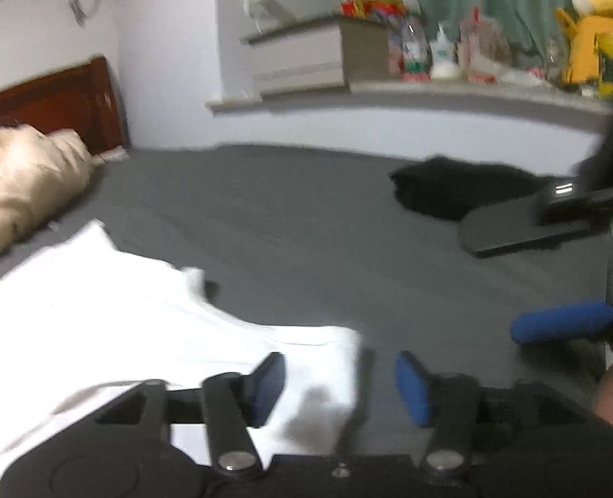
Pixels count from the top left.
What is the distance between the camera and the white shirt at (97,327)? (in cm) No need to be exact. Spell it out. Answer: twenty-six centimetres
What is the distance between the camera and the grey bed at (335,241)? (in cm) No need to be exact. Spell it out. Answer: thirty-six centimetres
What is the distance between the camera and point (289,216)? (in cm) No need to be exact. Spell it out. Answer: forty-four centimetres
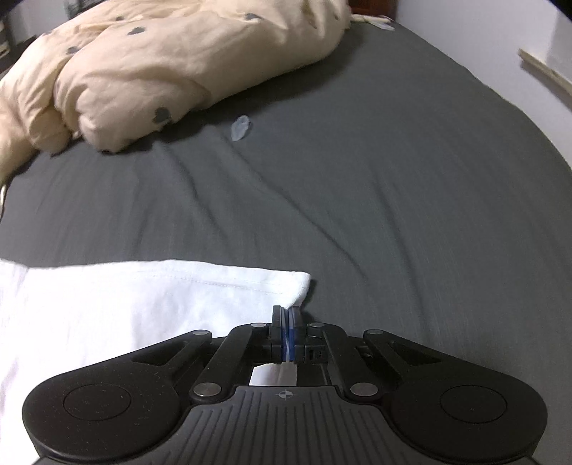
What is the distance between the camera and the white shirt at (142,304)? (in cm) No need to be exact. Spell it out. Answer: seventeen centimetres
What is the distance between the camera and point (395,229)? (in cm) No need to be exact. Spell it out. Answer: twenty-one centimetres
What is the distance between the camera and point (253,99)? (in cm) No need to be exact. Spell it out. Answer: thirty-four centimetres
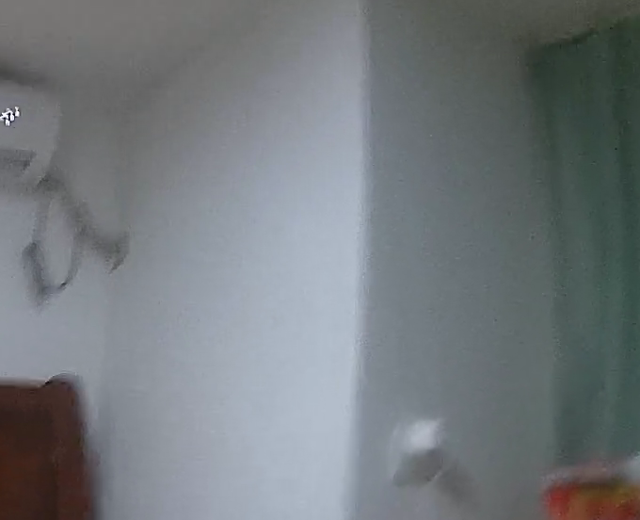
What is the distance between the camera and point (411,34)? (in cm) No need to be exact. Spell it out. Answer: one hundred forty-six centimetres
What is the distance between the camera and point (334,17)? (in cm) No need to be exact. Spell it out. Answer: one hundred forty-six centimetres
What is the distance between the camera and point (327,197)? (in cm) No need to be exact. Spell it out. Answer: one hundred thirty-eight centimetres
